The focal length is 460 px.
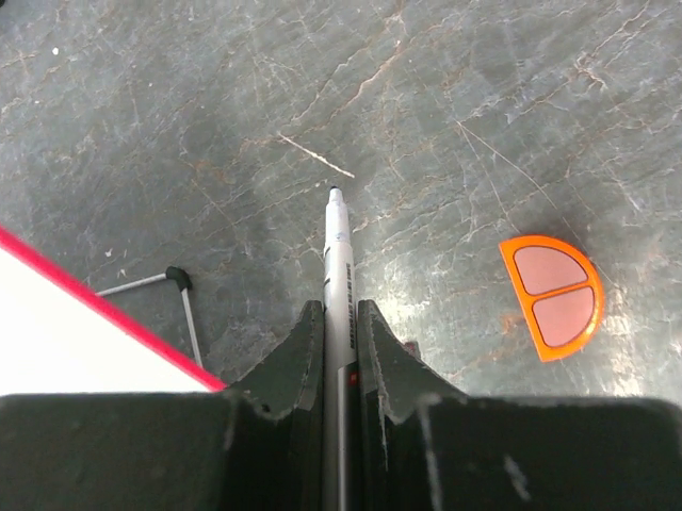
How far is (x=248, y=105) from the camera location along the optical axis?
0.341m

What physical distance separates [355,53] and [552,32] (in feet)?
0.389

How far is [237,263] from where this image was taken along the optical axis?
0.355 meters

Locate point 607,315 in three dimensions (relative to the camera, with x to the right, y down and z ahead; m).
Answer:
(0.143, 0.032, 0.242)

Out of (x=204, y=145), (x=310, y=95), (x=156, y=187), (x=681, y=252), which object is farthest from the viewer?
(x=156, y=187)

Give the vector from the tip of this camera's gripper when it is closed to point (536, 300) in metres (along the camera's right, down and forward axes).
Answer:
(0.097, 0.005, 0.079)

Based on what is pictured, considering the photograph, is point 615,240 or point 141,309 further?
point 141,309

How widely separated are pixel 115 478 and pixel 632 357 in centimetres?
27.0

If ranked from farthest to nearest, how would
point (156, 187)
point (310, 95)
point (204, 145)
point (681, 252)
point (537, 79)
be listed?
point (156, 187) → point (204, 145) → point (310, 95) → point (537, 79) → point (681, 252)

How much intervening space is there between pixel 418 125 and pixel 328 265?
0.543 ft

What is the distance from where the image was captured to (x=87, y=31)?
1.375 ft

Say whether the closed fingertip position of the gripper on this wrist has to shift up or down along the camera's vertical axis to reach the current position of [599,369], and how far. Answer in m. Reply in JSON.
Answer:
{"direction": "down", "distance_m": 0.044}

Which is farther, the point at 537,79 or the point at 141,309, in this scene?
the point at 141,309

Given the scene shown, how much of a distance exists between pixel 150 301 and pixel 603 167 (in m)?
0.356

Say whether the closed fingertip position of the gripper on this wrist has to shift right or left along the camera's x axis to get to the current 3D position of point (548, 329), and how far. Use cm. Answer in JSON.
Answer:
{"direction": "right", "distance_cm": 10.2}

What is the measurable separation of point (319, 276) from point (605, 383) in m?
0.185

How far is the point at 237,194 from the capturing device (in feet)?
1.153

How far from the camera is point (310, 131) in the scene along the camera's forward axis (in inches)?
12.55

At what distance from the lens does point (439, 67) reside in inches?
10.83

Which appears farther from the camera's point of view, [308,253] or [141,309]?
[141,309]

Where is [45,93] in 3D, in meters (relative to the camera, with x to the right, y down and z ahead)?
(-0.290, -0.160, 0.453)

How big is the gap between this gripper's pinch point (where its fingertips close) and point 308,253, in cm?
17.8

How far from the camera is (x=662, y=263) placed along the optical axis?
0.230 meters

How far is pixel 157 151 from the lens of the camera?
38.7cm

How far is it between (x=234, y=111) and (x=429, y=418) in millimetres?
344

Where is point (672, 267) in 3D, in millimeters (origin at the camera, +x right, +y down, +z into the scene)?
(168, 6, 227)

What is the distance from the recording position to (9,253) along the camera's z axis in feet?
0.576
